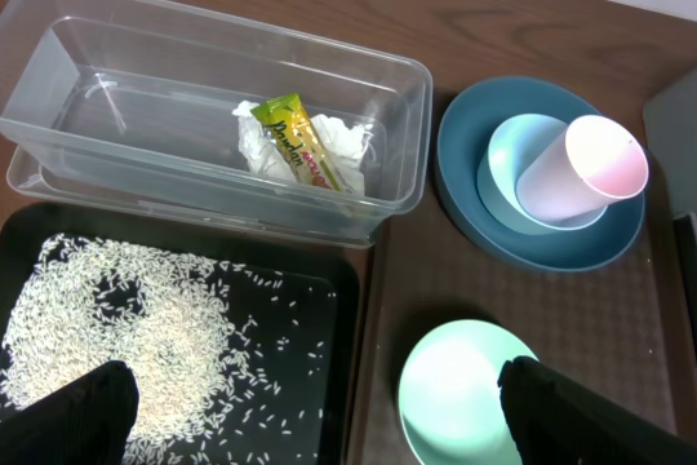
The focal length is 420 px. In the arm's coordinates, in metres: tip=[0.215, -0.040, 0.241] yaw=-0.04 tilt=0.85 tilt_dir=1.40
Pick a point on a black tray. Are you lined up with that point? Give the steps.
Black tray: pixel (325, 311)
Spot straight below the gripper: (263, 395)
Offset right in the image ≈ 0.049 m
Offset up in the image ≈ 0.067 m
Image right, in the arm's axes = (cos(yaw), sin(yaw)) = (cos(-0.04), sin(-0.04)) = (0.999, -0.040)
Image up, in the arm's axes = (-sin(yaw), cos(yaw)) = (0.040, 0.999)
Move = offset right * image right + offset up * image up = 0.049 * (0.999, -0.040) + 0.067 * (0.040, 0.999) = (0.052, 0.065) m
New position = tip + move = (0.215, -0.040) + (0.052, 0.065) = (0.267, 0.025) m
Distance to move = sqrt(0.052^2 + 0.065^2) = 0.083 m
Lined up (within 0.02 m)? 0.083 >= 0.02, so no
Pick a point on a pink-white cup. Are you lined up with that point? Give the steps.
Pink-white cup: pixel (563, 181)
Spot straight below the gripper: (263, 395)
Offset right in the image ≈ 0.227 m
Offset up in the image ≈ 0.162 m
Image right, in the arm's axes = (cos(yaw), sin(yaw)) = (cos(-0.04), sin(-0.04)) = (0.999, -0.040)
Image up, in the arm's axes = (-sin(yaw), cos(yaw)) = (0.040, 0.999)
Move = offset right * image right + offset up * image up = 0.227 * (0.999, -0.040) + 0.162 * (0.040, 0.999) = (0.233, 0.153) m
New position = tip + move = (0.215, -0.040) + (0.233, 0.153) = (0.448, 0.113) m
Distance to move = sqrt(0.233^2 + 0.153^2) = 0.279 m
Lined up (within 0.02 m)? 0.279 >= 0.02, so no
